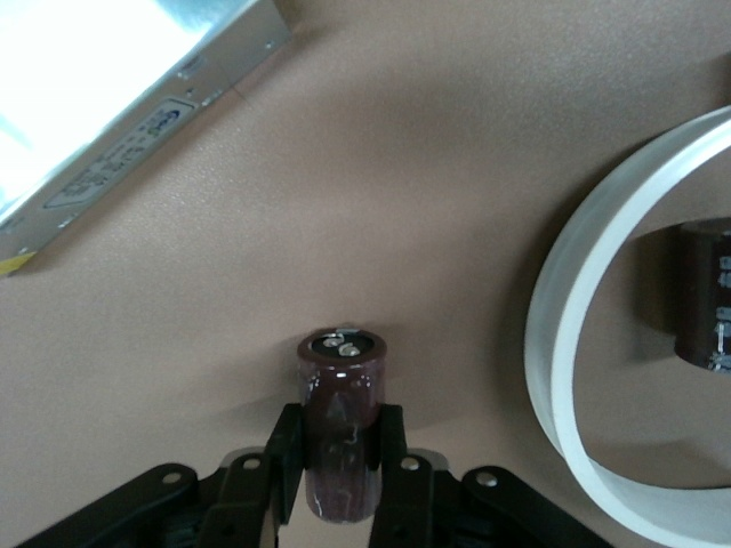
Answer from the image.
1. If a cloth is pulled across the picture starting from the left edge, which gets covered first: the capacitor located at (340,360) or the white curved strip?
The capacitor
2. To crop this photo so the white curved strip stays in but the capacitor is cut off, which side should I trim from, left or right?
Left
